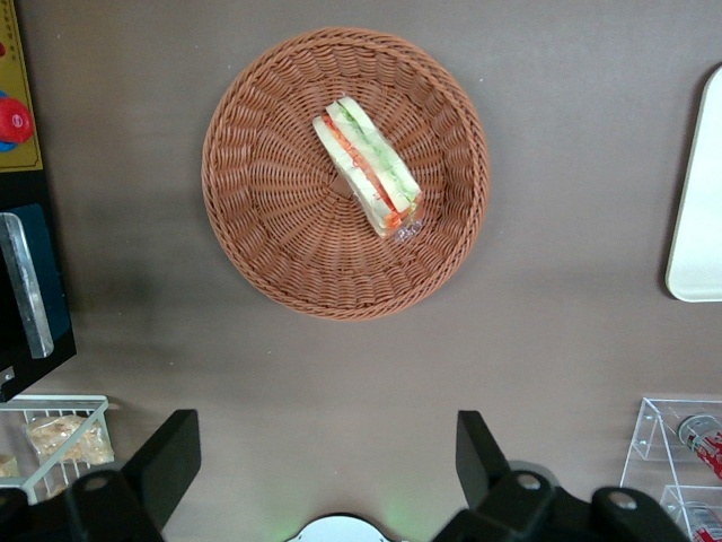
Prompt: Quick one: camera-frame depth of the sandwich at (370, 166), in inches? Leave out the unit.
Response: 15.5

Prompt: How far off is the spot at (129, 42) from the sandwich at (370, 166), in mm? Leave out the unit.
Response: 299

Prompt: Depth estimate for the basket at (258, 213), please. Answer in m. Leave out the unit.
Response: 0.503

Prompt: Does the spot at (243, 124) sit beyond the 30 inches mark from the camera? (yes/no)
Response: no

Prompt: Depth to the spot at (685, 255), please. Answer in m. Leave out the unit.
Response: 0.505

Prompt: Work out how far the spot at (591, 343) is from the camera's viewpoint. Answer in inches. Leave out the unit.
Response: 21.8

